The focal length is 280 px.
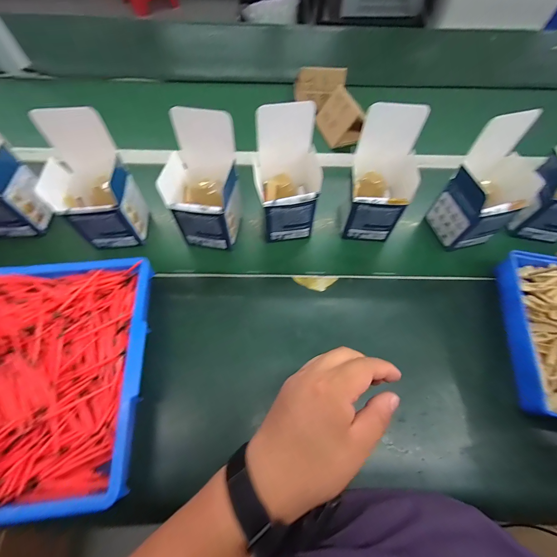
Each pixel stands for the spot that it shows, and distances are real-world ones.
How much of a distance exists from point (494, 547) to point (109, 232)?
1.900 ft

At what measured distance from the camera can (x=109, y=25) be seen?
691 mm

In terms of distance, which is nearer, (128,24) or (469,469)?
(469,469)

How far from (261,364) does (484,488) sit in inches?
11.94

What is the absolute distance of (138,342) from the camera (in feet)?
1.13

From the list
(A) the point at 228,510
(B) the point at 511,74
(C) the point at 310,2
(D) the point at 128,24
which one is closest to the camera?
(A) the point at 228,510

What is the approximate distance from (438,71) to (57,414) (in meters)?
1.51

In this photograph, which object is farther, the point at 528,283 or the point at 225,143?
the point at 528,283

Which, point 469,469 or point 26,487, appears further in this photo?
point 469,469

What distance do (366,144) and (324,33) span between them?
57.5cm

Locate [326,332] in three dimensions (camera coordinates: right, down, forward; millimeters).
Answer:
(70, 78, 401)

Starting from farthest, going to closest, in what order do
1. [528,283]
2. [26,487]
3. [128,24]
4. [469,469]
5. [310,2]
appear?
1. [310,2]
2. [128,24]
3. [528,283]
4. [469,469]
5. [26,487]

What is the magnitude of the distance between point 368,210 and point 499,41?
3.163 ft

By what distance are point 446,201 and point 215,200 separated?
0.37 m

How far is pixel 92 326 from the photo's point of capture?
0.36 m

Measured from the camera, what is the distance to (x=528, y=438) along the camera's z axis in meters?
0.35

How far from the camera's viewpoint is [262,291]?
1.382 feet

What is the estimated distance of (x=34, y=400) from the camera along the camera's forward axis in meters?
0.32

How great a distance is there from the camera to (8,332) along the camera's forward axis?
0.33 meters

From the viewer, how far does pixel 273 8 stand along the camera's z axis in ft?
5.79

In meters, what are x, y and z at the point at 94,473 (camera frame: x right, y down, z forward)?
(-0.195, 0.206, 0.293)

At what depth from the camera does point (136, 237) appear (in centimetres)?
45.4

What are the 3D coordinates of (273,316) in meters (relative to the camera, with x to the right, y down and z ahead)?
(-0.008, 0.056, 0.412)
